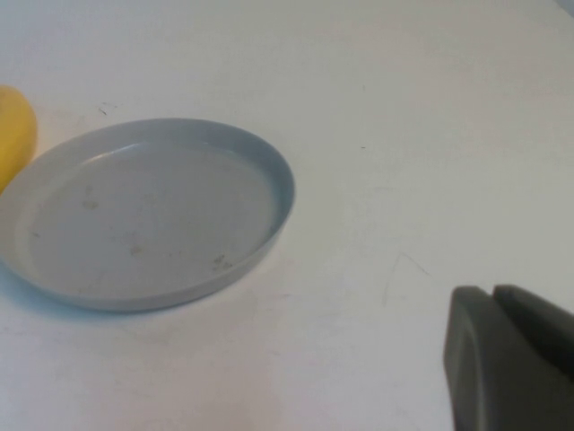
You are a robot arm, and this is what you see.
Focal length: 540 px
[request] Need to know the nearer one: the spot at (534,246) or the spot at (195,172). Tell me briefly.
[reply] The spot at (534,246), I think.
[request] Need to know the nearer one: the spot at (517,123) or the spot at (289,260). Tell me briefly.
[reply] The spot at (289,260), I think.
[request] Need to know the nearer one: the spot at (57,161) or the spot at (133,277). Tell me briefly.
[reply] The spot at (133,277), I think.
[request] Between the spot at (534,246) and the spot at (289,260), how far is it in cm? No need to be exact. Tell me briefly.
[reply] My estimate is 15 cm.
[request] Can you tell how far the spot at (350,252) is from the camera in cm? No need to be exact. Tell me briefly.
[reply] Somewhere near 34 cm.
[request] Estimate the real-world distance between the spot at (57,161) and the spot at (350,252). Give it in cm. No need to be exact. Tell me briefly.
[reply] Approximately 22 cm.
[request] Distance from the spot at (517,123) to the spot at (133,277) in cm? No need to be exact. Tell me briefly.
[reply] Estimated: 32 cm.
